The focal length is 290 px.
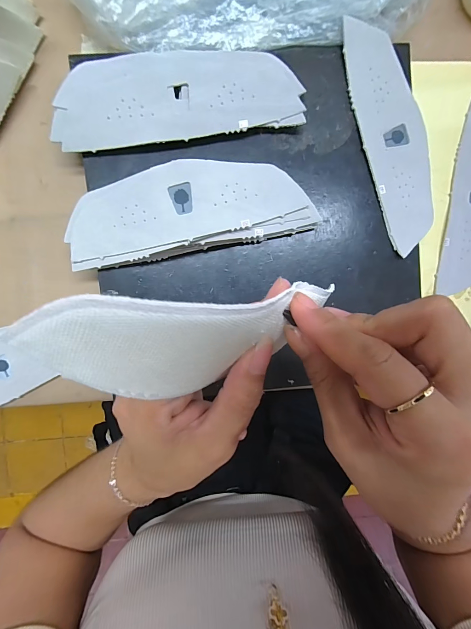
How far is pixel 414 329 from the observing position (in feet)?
0.36

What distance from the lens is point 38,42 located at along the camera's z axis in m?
0.26

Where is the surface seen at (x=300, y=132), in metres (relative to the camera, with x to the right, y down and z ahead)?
(0.059, -0.163, 0.263)

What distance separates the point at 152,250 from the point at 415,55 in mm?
322

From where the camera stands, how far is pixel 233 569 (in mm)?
205

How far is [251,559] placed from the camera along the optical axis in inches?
8.35

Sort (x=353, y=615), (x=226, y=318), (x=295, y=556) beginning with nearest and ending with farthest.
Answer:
(x=226, y=318) → (x=353, y=615) → (x=295, y=556)

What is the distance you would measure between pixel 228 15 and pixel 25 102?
0.20m

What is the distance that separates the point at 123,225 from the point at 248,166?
0.372 feet

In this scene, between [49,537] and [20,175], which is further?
[20,175]

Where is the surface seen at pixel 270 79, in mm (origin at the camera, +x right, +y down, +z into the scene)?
(29, -196, 244)

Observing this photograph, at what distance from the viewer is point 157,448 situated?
13.2cm

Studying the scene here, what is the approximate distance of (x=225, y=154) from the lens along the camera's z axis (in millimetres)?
261

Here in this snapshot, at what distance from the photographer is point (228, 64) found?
24.0 cm

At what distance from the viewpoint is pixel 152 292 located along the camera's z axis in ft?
0.88

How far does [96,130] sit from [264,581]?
360mm

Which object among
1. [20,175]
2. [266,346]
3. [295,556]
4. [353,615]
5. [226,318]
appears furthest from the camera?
[20,175]

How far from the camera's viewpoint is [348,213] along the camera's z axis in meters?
0.27

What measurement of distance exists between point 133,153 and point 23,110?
0.12 meters

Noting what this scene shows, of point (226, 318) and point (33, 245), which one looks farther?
point (33, 245)

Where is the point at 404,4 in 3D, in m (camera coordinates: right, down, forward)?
(0.150, -0.275, 0.259)

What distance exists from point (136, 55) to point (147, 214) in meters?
0.13
